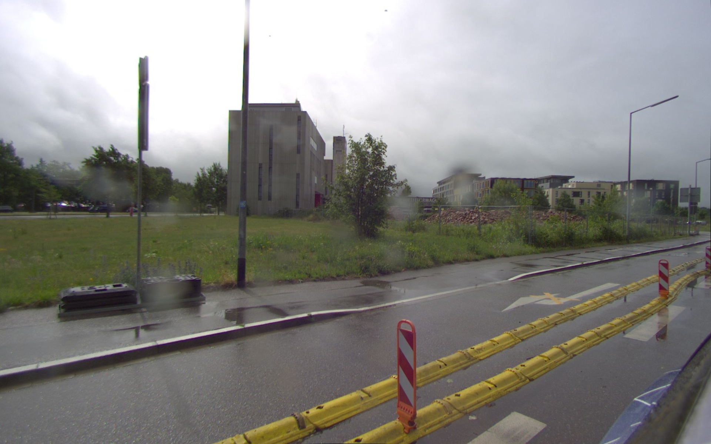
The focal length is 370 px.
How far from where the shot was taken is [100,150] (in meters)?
55.0

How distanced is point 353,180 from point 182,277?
44.7 ft

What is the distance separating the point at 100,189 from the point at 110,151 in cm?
571

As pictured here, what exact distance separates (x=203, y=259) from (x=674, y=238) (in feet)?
119

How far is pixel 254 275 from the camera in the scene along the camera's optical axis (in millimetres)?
7527

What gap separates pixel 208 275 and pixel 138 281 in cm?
174

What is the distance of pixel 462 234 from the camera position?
21.0 metres

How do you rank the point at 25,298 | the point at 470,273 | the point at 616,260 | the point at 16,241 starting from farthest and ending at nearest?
the point at 16,241 → the point at 616,260 → the point at 470,273 → the point at 25,298

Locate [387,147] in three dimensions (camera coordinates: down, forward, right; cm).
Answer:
(-351, 1916, 189)

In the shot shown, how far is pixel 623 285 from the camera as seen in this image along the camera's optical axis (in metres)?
7.72

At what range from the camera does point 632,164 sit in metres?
24.0

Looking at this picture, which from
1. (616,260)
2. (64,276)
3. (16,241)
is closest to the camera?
(64,276)

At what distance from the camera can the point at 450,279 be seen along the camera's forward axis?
8782 mm

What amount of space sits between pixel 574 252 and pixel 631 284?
8552 mm

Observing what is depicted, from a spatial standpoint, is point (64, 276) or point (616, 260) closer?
point (64, 276)

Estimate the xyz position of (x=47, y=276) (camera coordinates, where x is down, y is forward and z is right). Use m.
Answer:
(1.02, 6.62, -5.46)

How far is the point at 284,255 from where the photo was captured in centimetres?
1151

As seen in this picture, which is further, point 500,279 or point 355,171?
point 355,171

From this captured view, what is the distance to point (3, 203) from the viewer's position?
77.9 meters

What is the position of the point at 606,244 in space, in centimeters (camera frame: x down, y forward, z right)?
(144, 2081, 1448)

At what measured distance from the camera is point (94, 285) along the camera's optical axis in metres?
6.27

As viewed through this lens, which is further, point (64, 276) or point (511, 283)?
point (511, 283)

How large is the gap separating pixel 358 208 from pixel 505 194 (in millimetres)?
60995
